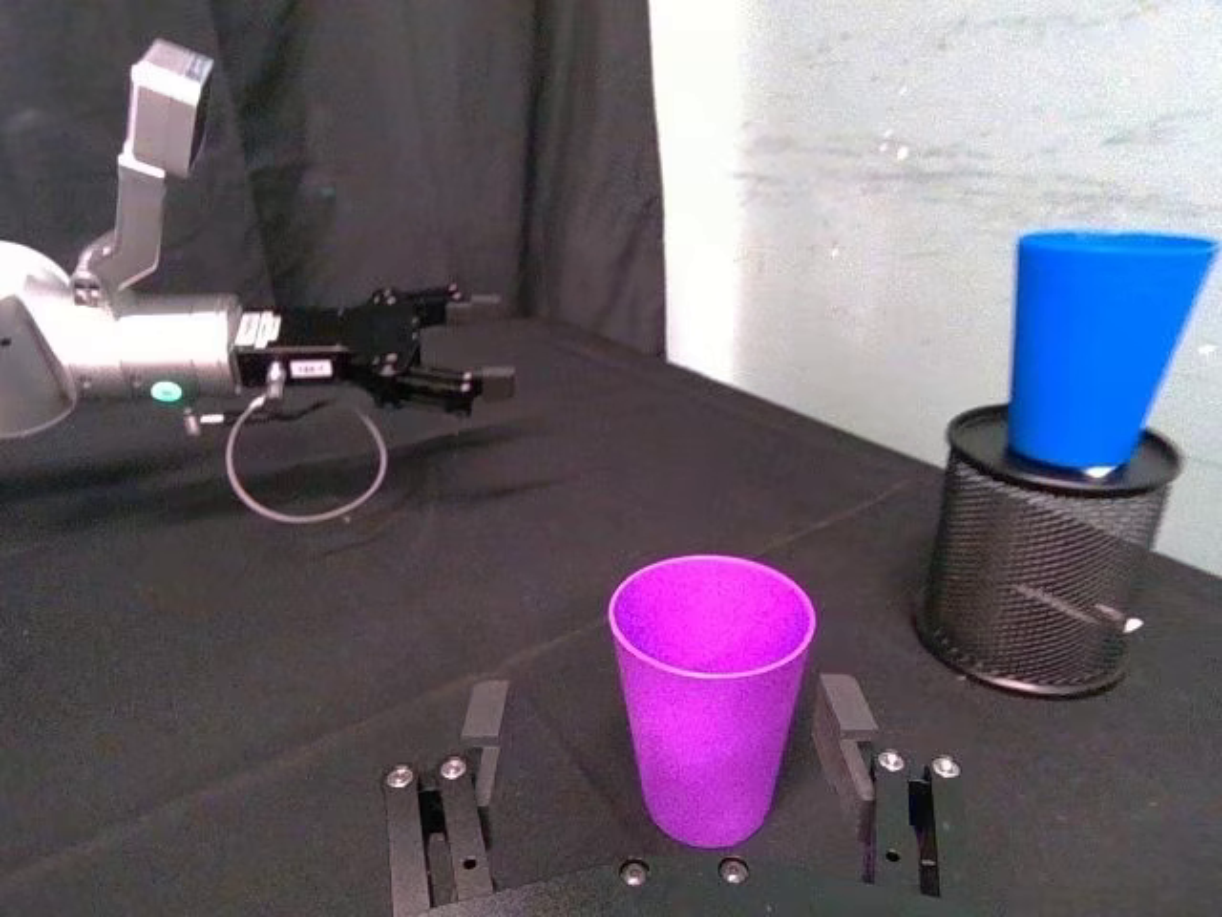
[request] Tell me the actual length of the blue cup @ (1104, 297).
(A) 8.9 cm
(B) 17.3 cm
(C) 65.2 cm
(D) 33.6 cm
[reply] (A) 8.9 cm
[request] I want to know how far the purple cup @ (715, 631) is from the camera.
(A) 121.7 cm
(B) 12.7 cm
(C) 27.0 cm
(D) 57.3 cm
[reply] (C) 27.0 cm
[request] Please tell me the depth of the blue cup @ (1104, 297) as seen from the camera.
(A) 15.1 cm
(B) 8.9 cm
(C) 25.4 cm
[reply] (C) 25.4 cm
